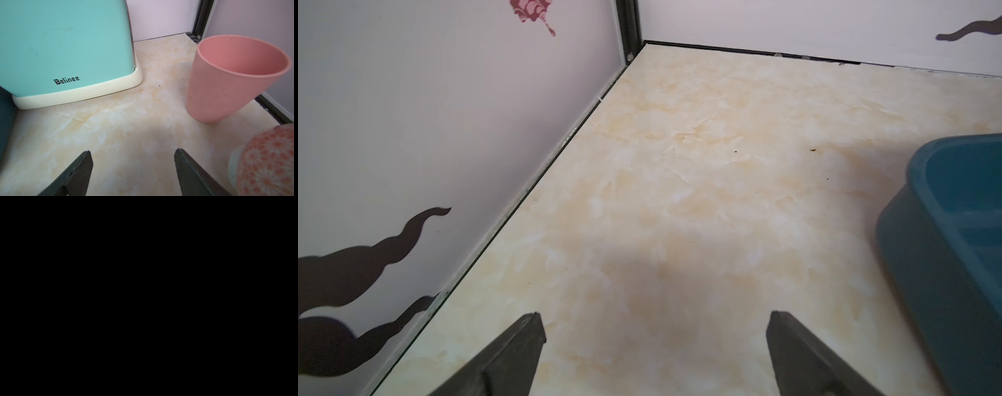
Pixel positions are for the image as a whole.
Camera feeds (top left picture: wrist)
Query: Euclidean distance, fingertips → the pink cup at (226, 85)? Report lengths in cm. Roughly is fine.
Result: 12
